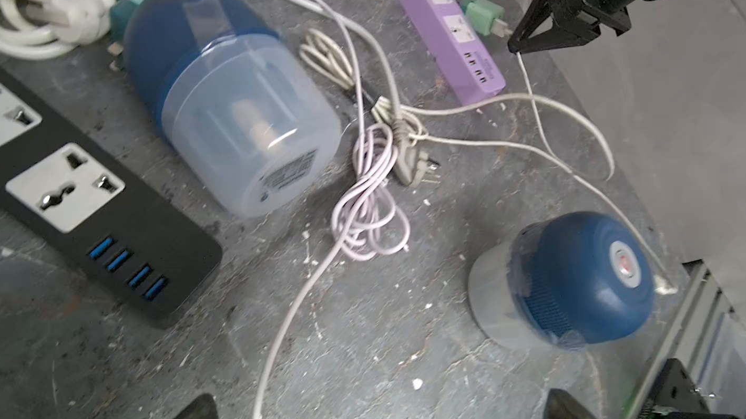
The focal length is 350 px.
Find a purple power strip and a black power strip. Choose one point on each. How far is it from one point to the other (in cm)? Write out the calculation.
Purple power strip: pixel (462, 55), depth ~ 38.0 cm
Black power strip: pixel (10, 125), depth ~ 17.2 cm
Offset across the image ~ 29.5 cm
Depth offset = 38.0 - 17.2 = 20.8 cm
Straight-line distance = sqrt(offset across the image**2 + depth offset**2) = sqrt(29.5**2 + 20.8**2) = 36.1 cm
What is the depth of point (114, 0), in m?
0.214
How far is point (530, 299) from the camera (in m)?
0.243
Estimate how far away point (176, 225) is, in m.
0.191
